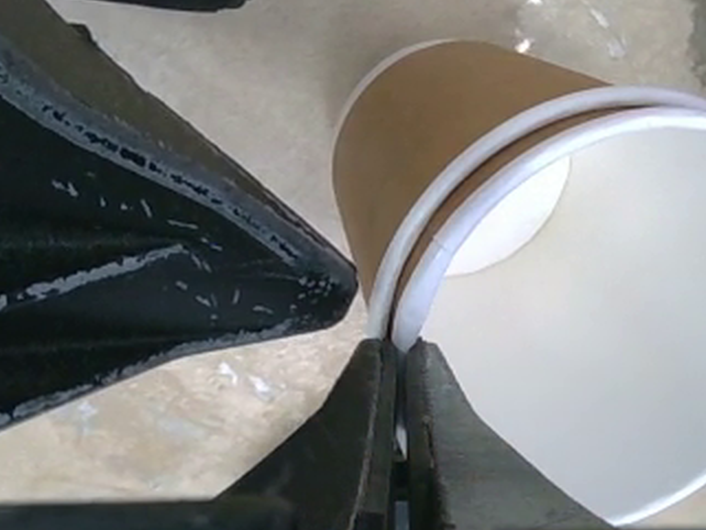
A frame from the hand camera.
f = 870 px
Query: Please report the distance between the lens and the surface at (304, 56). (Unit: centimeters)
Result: 24.1 cm
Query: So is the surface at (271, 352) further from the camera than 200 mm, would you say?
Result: Yes
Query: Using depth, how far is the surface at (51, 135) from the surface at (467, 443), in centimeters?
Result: 5.6 cm
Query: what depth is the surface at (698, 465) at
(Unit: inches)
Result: 6.8 in
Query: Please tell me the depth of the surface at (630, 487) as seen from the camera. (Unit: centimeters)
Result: 17.4 cm
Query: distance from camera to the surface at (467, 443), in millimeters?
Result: 97 mm
